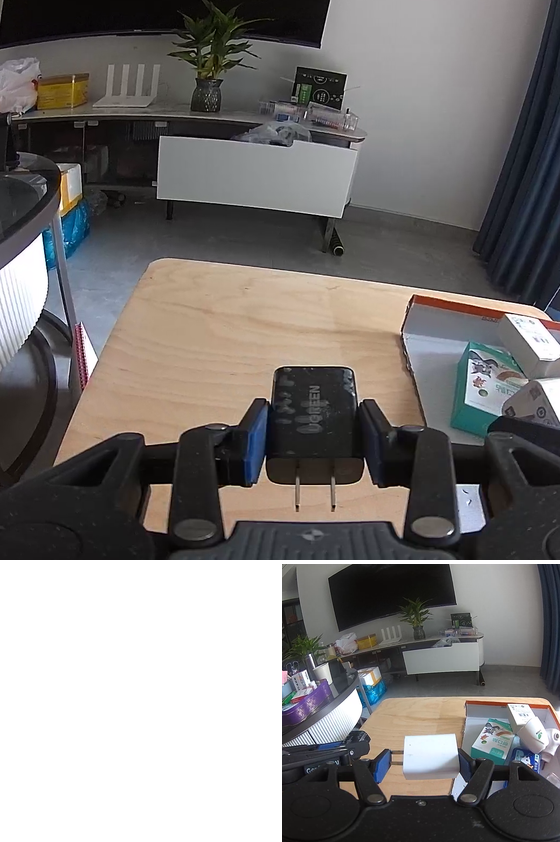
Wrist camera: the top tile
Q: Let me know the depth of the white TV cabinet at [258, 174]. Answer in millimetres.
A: 1132
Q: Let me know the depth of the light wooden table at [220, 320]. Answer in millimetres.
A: 384
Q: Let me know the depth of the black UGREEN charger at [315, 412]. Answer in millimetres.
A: 126
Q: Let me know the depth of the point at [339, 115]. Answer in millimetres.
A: 1242
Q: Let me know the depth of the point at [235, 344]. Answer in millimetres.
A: 356
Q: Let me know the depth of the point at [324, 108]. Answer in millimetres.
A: 1317
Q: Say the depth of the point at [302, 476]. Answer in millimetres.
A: 116
